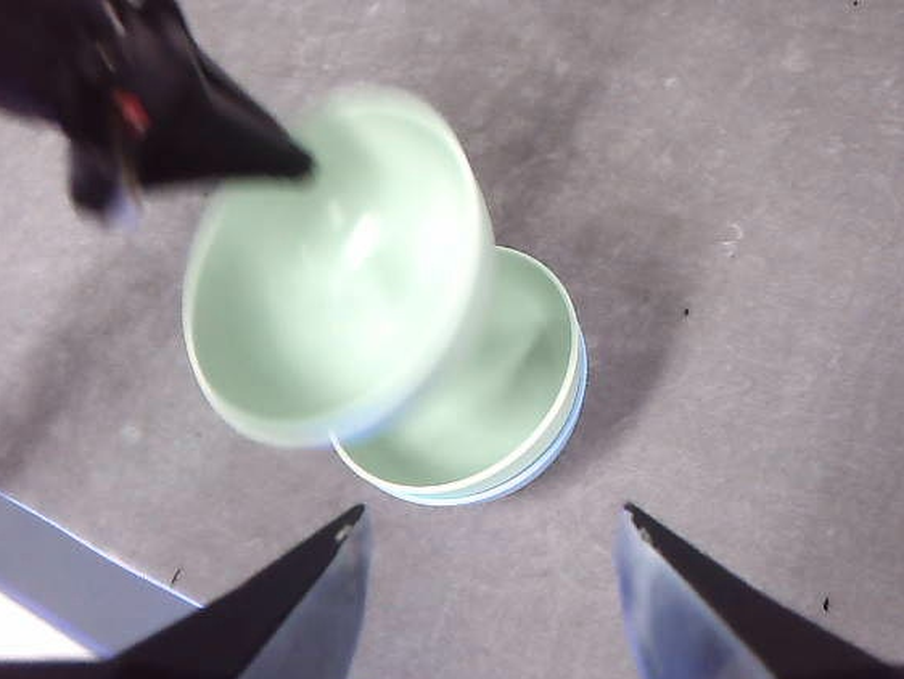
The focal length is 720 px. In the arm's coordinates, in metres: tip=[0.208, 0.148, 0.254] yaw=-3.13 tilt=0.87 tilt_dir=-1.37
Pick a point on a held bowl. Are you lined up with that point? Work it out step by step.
Held bowl: pixel (330, 274)
Spot straight below the gripper: (604, 670)
Offset right in the picture ≈ -0.102 m
Offset up in the picture ≈ 0.155 m
Picture right, in the arm's axes = (cos(yaw), sin(yaw)) = (cos(-3.13), sin(-3.13)) = (-1.000, -0.012)
Picture up, in the arm's axes = (-sin(yaw), cos(yaw)) = (0.012, -1.000)
Move = offset right * picture right + offset up * picture up = -0.102 * (-1.000, -0.012) + 0.155 * (0.012, -1.000) = (0.104, -0.154) m
New position = tip + move = (0.208, 0.148) + (0.104, -0.154) = (0.312, -0.006) m
Distance to move = sqrt(0.104^2 + (-0.154)^2) = 0.186 m
Lined up (within 0.02 m)? 0.186 >= 0.02, so no
